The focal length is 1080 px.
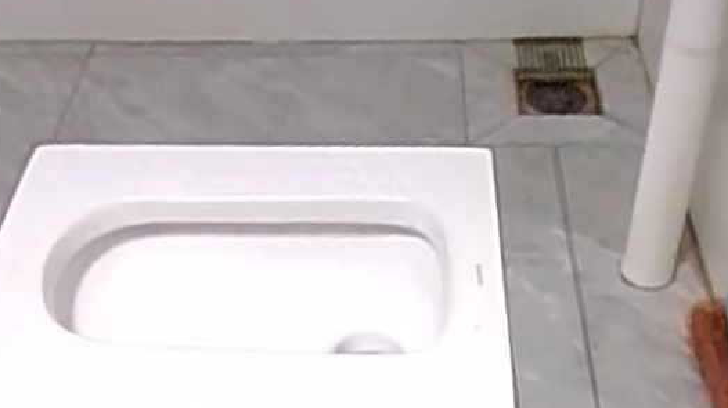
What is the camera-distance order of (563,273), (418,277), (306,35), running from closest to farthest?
(563,273) < (418,277) < (306,35)

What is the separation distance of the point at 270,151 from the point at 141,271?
0.200 metres

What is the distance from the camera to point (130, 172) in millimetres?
1195

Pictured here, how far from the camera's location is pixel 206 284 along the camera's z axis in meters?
1.221

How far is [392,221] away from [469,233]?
3.54 inches

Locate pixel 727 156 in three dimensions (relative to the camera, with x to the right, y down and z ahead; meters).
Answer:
(0.337, -0.044, 1.037)

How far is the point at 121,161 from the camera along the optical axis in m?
1.202

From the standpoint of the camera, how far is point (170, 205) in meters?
1.184

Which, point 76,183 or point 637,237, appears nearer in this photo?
point 637,237

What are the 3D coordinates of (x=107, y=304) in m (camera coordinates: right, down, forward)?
(-0.294, 0.116, 1.226)

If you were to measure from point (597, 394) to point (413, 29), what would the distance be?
0.567 metres

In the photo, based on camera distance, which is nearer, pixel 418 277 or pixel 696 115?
pixel 696 115

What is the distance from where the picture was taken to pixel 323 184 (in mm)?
1176

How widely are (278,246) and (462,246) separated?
0.694ft

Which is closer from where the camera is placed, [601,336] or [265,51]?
[601,336]

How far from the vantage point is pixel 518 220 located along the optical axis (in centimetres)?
110.5

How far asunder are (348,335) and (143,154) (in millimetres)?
311

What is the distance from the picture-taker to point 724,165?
3.442 feet

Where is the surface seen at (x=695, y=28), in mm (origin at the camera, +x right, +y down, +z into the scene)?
(262, -140, 880)

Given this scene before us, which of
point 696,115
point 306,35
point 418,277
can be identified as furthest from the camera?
point 306,35

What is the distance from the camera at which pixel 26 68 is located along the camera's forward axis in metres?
1.405

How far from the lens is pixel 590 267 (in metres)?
1.093

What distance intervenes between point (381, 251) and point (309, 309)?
107 mm
